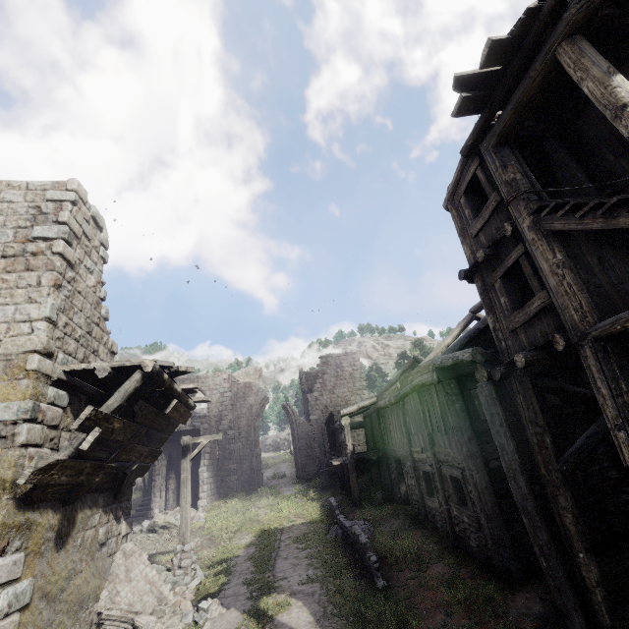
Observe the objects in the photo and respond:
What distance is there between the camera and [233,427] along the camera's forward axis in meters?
28.6

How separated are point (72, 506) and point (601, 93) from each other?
12.8 m

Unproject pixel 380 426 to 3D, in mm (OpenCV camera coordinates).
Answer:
(3916, 6584, 18562)

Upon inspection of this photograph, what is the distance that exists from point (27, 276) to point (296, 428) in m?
25.4

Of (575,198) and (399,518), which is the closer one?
(575,198)

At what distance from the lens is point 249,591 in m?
9.29

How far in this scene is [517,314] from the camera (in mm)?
7297

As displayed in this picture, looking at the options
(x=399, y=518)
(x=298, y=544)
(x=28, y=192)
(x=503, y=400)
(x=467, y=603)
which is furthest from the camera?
(x=399, y=518)

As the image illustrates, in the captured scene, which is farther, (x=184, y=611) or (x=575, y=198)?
(x=184, y=611)

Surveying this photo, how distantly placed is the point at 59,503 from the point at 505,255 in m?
11.5

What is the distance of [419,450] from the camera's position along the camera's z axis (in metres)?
12.9

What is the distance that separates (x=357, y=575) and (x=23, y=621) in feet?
25.7

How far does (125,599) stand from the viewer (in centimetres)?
827

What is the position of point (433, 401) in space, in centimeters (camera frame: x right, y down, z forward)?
(425, 310, 1120)

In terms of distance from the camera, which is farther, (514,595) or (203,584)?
(203,584)

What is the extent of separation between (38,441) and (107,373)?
1621 mm

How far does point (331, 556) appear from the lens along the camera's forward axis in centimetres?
1056

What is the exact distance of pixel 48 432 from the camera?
21.2 feet

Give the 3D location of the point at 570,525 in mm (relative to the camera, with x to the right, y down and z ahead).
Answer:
(5221, 4299, 6414)

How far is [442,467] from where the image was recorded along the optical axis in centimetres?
1073

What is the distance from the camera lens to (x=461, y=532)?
9898mm

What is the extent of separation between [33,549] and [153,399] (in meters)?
3.50

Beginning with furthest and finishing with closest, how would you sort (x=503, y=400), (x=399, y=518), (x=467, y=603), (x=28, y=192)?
(x=399, y=518)
(x=503, y=400)
(x=28, y=192)
(x=467, y=603)
